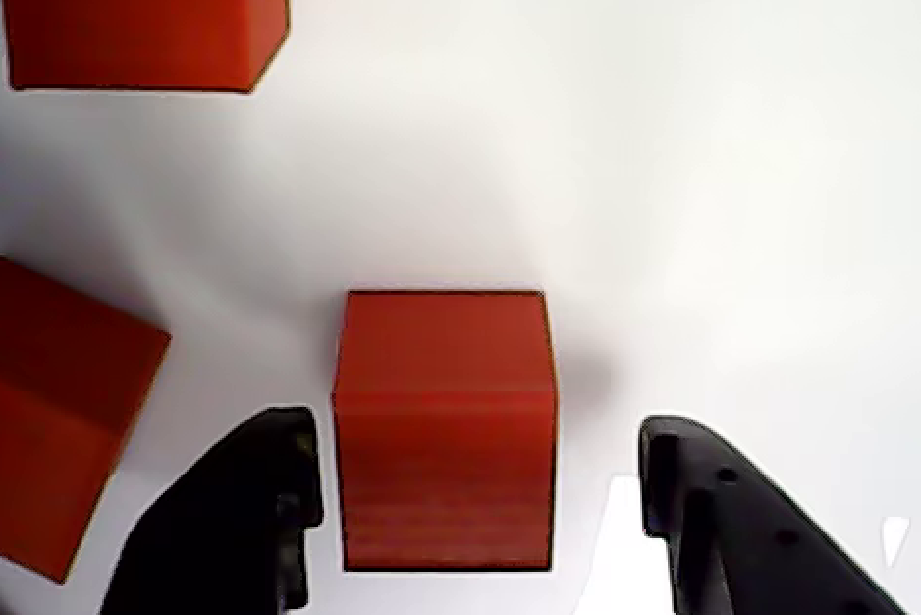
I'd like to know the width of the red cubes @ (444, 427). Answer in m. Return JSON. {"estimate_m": 0.019}
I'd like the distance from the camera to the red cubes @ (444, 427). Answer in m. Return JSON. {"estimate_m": 0.091}
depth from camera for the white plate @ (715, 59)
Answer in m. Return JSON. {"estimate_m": 0.098}
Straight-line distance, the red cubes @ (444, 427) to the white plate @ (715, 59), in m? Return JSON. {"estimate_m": 0.042}
